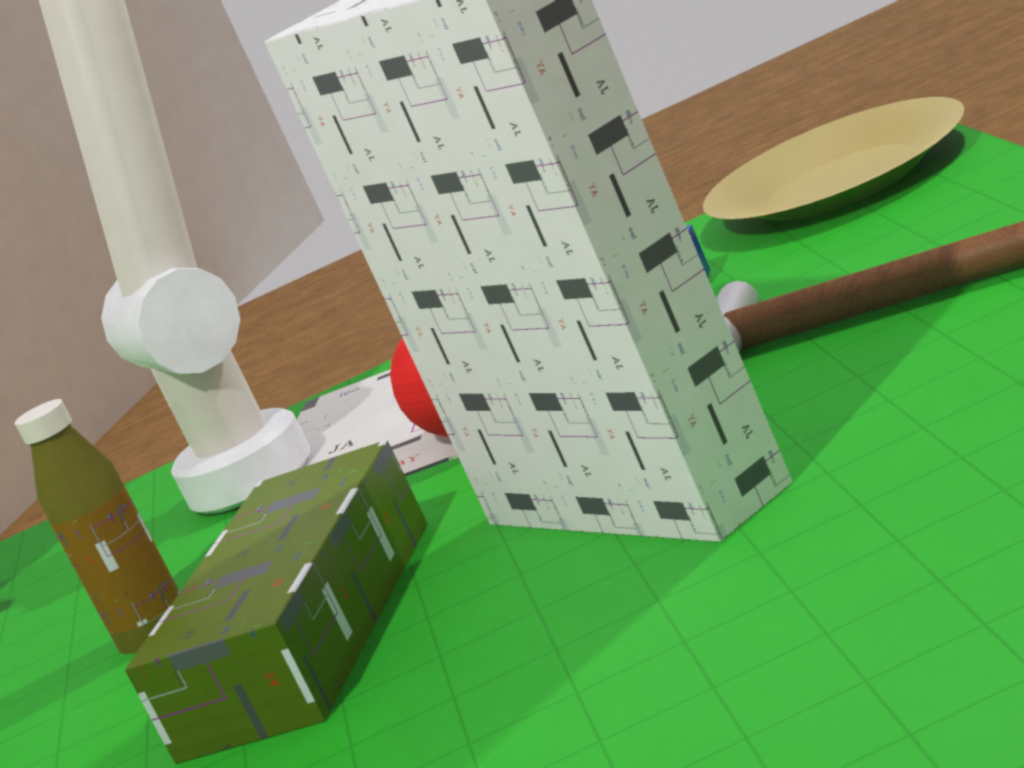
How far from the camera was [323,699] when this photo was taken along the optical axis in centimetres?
105.8

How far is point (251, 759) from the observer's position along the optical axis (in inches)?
41.28

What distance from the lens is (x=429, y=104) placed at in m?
1.04

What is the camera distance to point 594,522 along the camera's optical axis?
1.13 metres

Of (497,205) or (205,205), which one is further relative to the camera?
(205,205)

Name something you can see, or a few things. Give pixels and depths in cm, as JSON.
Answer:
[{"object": "plate", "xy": [835, 162], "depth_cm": 159.1}, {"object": "bottle", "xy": [97, 527], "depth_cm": 123.2}]

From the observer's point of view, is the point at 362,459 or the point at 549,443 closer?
the point at 549,443

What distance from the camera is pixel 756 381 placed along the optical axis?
124.2 cm

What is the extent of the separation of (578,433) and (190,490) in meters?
0.43

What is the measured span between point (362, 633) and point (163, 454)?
379.0 centimetres

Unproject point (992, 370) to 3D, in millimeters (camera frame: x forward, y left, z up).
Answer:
(1110, -252, 7)

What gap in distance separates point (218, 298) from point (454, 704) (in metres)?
0.48

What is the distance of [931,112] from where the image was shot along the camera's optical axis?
5.114ft

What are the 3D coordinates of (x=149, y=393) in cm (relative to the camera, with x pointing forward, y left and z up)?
(544.5, 93.2, -2.4)

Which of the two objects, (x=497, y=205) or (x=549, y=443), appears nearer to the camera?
(x=497, y=205)

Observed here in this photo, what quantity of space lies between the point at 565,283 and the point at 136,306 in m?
0.45

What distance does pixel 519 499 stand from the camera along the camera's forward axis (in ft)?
3.84

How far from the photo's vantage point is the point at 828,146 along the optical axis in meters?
1.61
